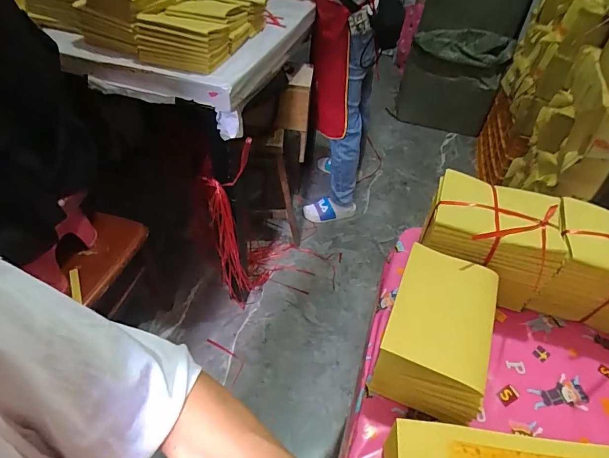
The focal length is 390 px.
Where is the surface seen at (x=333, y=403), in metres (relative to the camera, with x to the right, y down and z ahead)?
(0.090, 0.533, 1.208)

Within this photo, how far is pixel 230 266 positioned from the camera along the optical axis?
124.4 centimetres

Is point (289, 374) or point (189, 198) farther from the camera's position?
point (189, 198)

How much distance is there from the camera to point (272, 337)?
1322mm

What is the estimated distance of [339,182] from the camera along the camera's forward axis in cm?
159.6

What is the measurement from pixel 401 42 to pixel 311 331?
1.86 metres

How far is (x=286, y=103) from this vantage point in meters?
1.28

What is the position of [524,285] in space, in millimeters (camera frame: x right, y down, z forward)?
(304, 78, 529)

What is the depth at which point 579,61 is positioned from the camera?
1278 mm

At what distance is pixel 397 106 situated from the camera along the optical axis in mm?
2279

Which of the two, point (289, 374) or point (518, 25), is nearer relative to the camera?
point (289, 374)

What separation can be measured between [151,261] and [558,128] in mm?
1575

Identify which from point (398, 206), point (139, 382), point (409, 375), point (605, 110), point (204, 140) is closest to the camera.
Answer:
point (139, 382)

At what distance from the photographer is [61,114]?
0.83 m

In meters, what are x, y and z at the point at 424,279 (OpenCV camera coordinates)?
(0.148, 0.062, 0.478)

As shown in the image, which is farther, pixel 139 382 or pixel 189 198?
pixel 189 198

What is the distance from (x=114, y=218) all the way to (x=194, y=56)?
1.717 ft

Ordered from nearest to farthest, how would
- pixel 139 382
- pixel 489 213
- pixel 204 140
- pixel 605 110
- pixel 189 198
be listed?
pixel 139 382
pixel 489 213
pixel 605 110
pixel 204 140
pixel 189 198

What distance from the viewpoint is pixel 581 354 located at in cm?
52.3

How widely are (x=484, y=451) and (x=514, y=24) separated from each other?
2201 mm

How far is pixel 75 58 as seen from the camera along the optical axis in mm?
938

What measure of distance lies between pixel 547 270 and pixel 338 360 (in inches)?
35.02

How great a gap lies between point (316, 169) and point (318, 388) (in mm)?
1056
